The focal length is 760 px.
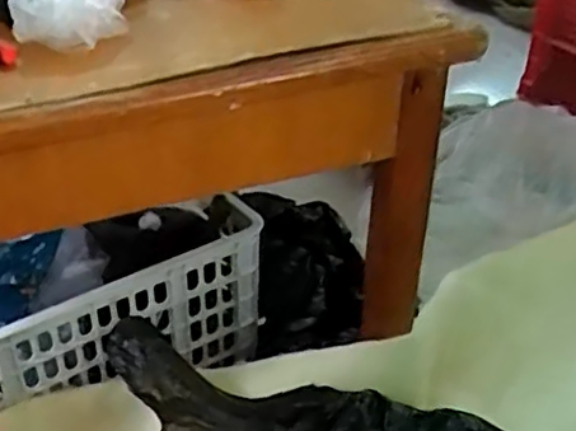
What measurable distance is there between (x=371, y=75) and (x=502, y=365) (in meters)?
0.597

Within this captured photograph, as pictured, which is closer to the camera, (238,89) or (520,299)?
(238,89)

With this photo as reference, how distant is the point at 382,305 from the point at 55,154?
423 millimetres

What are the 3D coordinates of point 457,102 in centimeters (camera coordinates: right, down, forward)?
(34.1, -22.8, 166.6)

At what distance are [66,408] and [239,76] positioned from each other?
18.25 inches

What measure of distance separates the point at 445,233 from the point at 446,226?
0.015 metres

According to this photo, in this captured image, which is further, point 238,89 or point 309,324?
point 309,324

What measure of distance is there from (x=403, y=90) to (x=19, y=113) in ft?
0.994

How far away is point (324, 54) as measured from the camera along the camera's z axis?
61.5 cm

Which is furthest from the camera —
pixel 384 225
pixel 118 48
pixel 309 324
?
pixel 309 324

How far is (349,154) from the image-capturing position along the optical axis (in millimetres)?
682

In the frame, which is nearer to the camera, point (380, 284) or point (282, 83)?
point (282, 83)

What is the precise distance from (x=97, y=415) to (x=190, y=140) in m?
0.381

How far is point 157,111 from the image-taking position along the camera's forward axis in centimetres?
57.4

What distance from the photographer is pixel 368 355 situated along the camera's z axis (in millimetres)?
811

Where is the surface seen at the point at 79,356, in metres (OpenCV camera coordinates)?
(-0.248, 0.167, 0.879)

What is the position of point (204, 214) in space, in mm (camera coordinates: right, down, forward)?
(-117, -2, 1061)

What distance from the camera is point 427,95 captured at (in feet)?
2.132

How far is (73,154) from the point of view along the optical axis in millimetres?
588

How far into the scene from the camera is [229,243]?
36.66 inches

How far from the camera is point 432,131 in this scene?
67.2 centimetres

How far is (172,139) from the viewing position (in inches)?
23.90

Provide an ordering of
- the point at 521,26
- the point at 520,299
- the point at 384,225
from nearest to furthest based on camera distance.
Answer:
1. the point at 384,225
2. the point at 520,299
3. the point at 521,26
